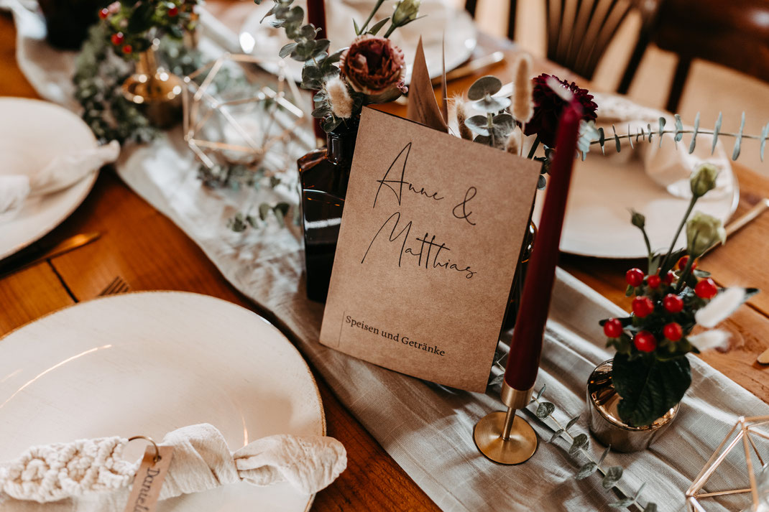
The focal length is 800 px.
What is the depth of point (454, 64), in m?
1.116
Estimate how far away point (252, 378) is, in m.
0.719
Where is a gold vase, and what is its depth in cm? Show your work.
Location: (611, 418)
Edges: (588, 385), (648, 446)
Apparent size = √((648 - 588)² + (446 - 385)²) = 86 px
Real size ≈ 7.0 cm
Distance = focal length · real size / apparent size = 800 · 7.0 / 86 = 65.1 cm
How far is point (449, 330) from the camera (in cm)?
69.1
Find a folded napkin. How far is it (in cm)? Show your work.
Location: (665, 154)
Edges: (593, 95), (732, 192)
Apparent size = √((732 - 593)² + (192 - 95)²) = 169 px
Real size ≈ 19.5 cm
Distance = focal length · real size / apparent size = 800 · 19.5 / 169 = 92.3 cm
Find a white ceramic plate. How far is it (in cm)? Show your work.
Location: (614, 205)
Edges: (535, 210), (734, 210)
Apparent size = 734 - 535 = 199 px
Real size ≈ 22.0 cm
Distance = focal length · real size / apparent size = 800 · 22.0 / 199 = 88.4 cm
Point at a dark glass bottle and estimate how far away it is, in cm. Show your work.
Location: (325, 204)
Edges: (310, 299), (337, 127)
Apparent size = √((337 - 310)² + (299 - 127)²) = 174 px
Real size ≈ 15.7 cm
Distance = focal length · real size / apparent size = 800 · 15.7 / 174 = 72.2 cm
